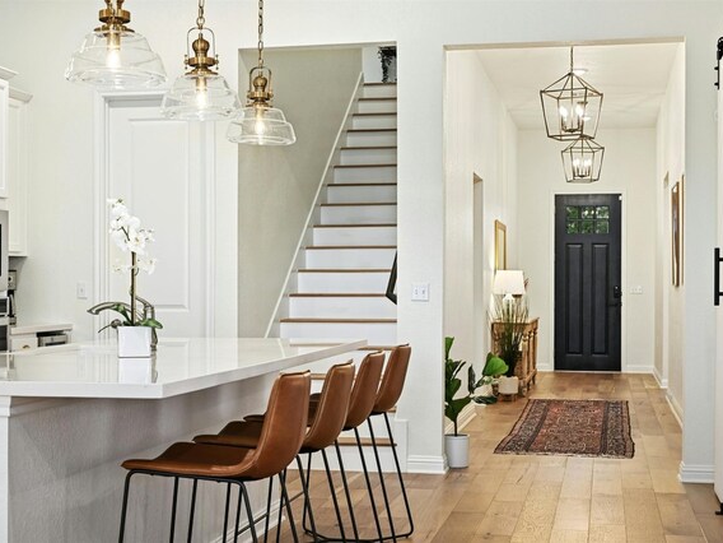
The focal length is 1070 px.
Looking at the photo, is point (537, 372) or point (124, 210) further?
point (537, 372)

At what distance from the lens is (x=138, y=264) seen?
3.84 m

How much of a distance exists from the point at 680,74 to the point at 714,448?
3911mm

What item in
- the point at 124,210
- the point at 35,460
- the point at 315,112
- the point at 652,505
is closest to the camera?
the point at 35,460

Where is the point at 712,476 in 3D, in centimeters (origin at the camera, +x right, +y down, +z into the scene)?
(197, 115, 599)

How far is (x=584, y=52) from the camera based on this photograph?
367 inches

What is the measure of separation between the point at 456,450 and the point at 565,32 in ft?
8.37

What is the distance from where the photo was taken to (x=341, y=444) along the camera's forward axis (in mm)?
6351

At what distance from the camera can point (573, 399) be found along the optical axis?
34.4 ft

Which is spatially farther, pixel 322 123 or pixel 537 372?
pixel 537 372

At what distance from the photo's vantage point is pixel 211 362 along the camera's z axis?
3517 mm

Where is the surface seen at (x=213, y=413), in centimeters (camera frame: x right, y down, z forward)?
(-61, 58, 436)

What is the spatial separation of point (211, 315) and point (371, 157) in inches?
145

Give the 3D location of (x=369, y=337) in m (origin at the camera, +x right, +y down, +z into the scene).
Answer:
(0.06, 0.46, 7.41)

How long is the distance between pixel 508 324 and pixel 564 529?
564cm

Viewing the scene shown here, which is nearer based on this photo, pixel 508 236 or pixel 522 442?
pixel 522 442

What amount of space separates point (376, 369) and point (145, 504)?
1057 mm

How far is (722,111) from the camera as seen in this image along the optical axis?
212 inches

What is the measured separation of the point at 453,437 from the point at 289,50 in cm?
256

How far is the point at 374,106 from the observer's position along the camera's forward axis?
10203mm

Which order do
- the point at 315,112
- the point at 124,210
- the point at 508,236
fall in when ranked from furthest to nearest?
the point at 508,236
the point at 315,112
the point at 124,210

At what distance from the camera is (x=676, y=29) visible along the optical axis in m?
5.97

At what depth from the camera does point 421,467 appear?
247 inches
